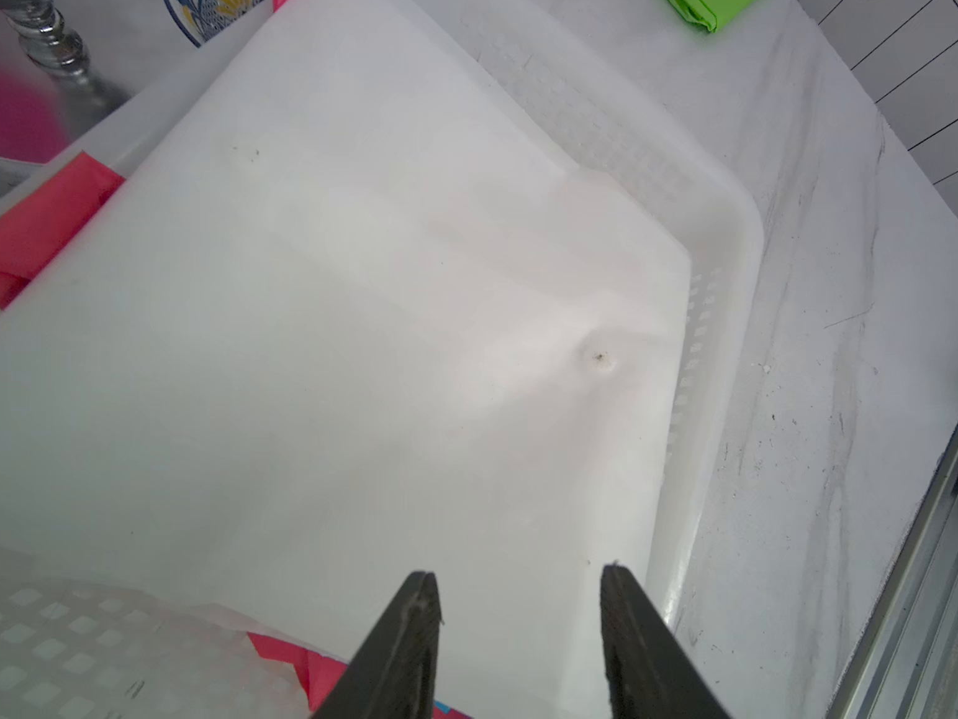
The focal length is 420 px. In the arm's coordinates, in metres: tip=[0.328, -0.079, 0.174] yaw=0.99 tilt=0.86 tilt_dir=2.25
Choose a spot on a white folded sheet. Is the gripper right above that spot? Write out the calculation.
White folded sheet: pixel (344, 335)
Where the gripper would land: (410, 533)
Error right in the image ≈ -0.044 m
Error up in the image ≈ 0.078 m
Image right, in the arm's axes = (cos(yaw), sin(yaw)) = (cos(0.99), sin(0.99)) = (0.549, 0.836)
Image up, in the arm's axes = (-sin(yaw), cos(yaw)) = (-0.836, 0.549)
Move = error right · image right + error up · image up = -0.044 · (0.549, 0.836) + 0.078 · (-0.836, 0.549) = (-0.089, 0.006) m
Goal = tip + move = (0.328, -0.079) + (-0.089, 0.006) = (0.239, -0.073) m
Distance to move = √((-0.089)² + 0.006²) = 0.089 m
Lined up (within 0.02 m)? 0.089 ≥ 0.02, so no
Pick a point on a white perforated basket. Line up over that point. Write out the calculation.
White perforated basket: pixel (744, 232)
Where the gripper would land: (410, 533)
Error right in the image ≈ 0.166 m
Error up in the image ≈ 0.154 m
Image right, in the arm's axes = (cos(yaw), sin(yaw)) = (cos(0.99), sin(0.99)) = (0.549, 0.836)
Image up, in the arm's axes = (-sin(yaw), cos(yaw)) = (-0.836, 0.549)
Move = error right · image right + error up · image up = 0.166 · (0.549, 0.836) + 0.154 · (-0.836, 0.549) = (-0.038, 0.223) m
Goal = tip + move = (0.328, -0.079) + (-0.038, 0.223) = (0.290, 0.144) m
Distance to move = √((-0.038)² + 0.223²) = 0.226 m
Lined up before the move (within 0.02 m)? 0.226 ≥ 0.02, so no
